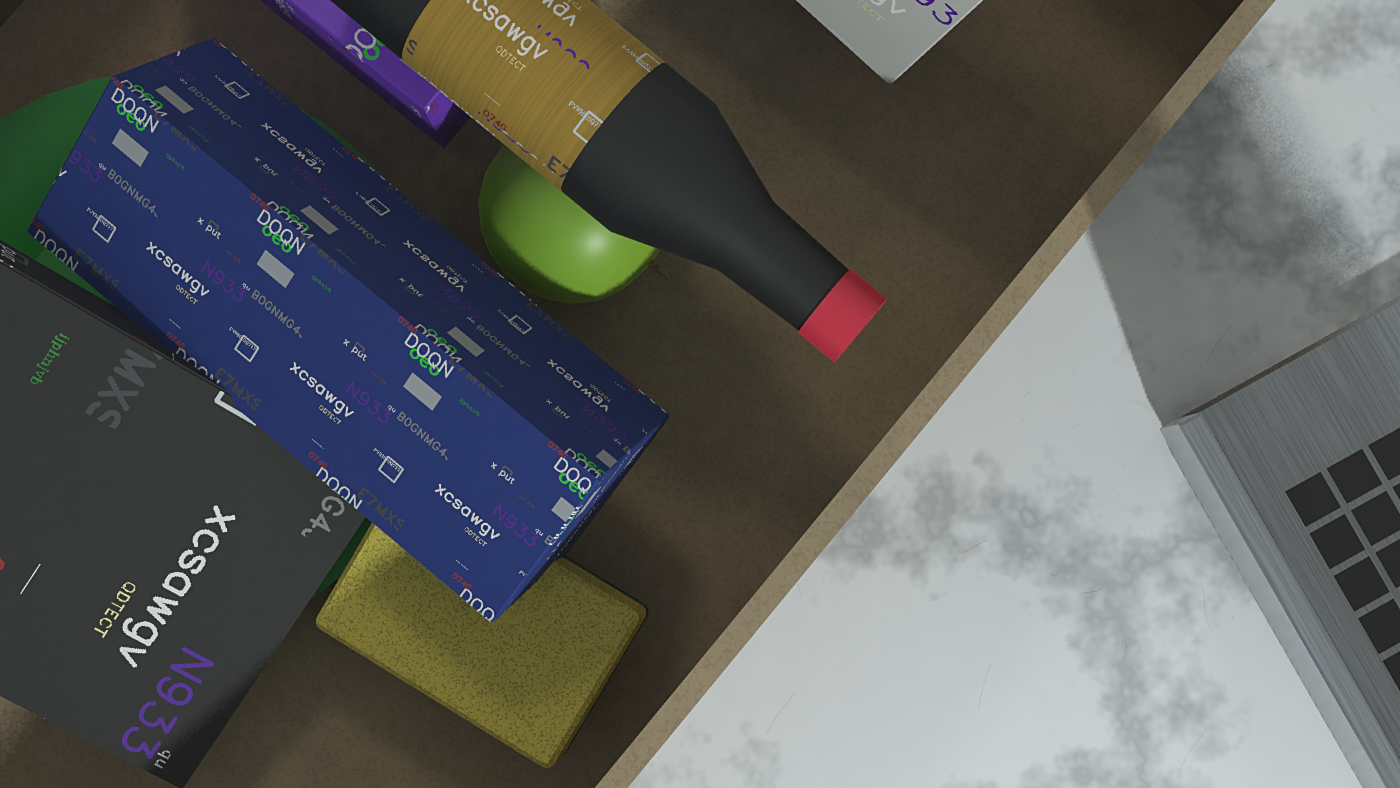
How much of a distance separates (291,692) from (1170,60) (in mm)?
435

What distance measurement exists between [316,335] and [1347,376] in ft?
1.335

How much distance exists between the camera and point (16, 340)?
912mm

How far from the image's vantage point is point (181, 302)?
3.051ft

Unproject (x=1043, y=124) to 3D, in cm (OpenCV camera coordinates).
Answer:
(13.9, -10.9, 103.1)

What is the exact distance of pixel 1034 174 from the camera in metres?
1.028

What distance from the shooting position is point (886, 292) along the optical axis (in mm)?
1023

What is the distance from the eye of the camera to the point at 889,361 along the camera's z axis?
40.18 inches

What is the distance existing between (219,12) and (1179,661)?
467 mm

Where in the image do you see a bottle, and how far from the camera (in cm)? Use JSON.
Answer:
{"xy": [624, 144], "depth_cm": 89.4}

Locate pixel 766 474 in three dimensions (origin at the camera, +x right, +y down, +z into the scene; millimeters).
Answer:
(27, 32, 1016)

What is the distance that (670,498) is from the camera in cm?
101.5

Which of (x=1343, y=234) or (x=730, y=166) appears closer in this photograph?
(x=730, y=166)

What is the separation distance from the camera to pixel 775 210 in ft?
2.994

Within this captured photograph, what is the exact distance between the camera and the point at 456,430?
905 millimetres

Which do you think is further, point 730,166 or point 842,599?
point 842,599

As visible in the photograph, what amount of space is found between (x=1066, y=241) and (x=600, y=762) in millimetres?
280

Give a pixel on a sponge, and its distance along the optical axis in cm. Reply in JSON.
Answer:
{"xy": [482, 661], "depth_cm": 96.3}

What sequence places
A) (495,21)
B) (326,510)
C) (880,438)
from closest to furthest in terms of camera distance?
1. (495,21)
2. (326,510)
3. (880,438)
